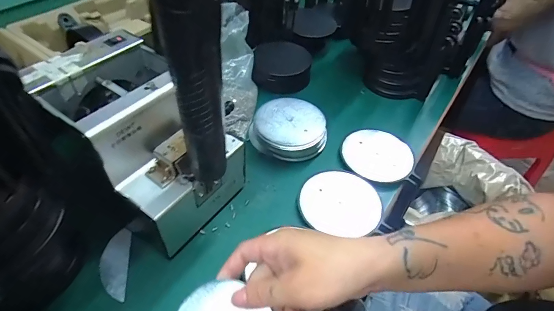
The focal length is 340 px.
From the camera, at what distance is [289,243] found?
271 mm

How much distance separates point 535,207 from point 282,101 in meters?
0.311

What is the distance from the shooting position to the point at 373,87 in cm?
56.8

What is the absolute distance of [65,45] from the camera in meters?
0.493

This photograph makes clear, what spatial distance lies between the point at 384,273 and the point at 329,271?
0.043 meters

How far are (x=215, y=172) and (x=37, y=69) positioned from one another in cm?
19.2

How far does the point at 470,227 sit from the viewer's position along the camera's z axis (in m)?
0.303

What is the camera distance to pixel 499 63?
883 mm

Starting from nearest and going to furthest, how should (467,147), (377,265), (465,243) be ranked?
(377,265)
(465,243)
(467,147)

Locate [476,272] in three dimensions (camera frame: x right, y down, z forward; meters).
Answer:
(0.176, 0.104, 0.297)

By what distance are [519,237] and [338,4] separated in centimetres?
60.5

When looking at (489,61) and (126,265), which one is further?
(489,61)

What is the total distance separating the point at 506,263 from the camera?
0.964 ft

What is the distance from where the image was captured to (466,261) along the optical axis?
0.289m

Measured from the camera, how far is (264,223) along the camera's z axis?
0.386 m

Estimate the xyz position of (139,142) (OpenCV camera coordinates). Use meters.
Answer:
(-0.134, -0.013, 0.328)

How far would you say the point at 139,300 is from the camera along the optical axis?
323 mm

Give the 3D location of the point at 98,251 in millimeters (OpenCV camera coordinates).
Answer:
(-183, 99, 344)

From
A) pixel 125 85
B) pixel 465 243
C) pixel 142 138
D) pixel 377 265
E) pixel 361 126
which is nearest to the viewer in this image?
pixel 377 265

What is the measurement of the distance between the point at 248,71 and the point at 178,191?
0.250 meters

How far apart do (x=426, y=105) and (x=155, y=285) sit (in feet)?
1.543

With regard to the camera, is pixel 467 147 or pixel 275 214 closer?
pixel 275 214

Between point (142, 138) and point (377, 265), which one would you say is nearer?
point (377, 265)
